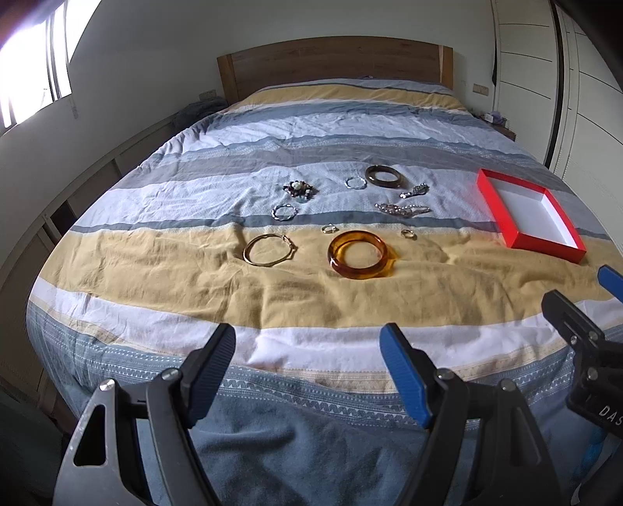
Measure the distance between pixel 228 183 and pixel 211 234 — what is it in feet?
0.57

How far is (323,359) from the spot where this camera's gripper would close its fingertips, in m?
0.09

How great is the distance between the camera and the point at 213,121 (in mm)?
1135

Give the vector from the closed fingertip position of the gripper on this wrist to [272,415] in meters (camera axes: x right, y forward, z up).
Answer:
(-0.027, 0.023, -0.082)

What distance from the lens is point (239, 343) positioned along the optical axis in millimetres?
230

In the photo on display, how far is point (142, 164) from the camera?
2.289 feet

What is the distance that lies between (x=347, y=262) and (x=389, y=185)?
21.4cm

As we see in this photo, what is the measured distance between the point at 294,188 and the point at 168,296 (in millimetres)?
273

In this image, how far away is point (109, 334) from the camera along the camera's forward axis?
9.19 inches

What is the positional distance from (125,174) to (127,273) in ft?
4.61

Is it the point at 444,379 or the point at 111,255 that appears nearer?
the point at 444,379

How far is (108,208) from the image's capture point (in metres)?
0.49

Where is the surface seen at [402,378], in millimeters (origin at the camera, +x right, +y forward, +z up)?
(37, 81, -46)

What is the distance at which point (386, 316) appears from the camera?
0.763 feet

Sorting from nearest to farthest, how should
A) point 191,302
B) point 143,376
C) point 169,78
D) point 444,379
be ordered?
point 444,379 → point 143,376 → point 191,302 → point 169,78

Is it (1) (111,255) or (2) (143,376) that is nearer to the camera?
(2) (143,376)

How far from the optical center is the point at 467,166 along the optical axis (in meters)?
0.46

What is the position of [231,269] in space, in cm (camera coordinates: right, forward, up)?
(-10.1, 30.1, -0.9)

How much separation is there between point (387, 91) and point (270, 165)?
1207 mm

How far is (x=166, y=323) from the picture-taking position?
246 mm

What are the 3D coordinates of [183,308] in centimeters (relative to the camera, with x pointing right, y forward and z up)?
(-15.7, 26.7, -5.8)

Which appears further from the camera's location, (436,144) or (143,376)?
(436,144)

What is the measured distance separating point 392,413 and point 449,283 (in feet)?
0.53

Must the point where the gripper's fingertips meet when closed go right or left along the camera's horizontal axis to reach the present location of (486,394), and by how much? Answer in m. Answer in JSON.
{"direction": "right", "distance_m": 0.063}

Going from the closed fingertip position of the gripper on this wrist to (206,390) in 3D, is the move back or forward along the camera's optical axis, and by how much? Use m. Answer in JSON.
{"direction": "back", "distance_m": 0.059}

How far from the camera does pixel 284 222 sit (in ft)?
1.19

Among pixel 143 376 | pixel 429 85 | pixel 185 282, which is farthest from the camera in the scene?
pixel 429 85
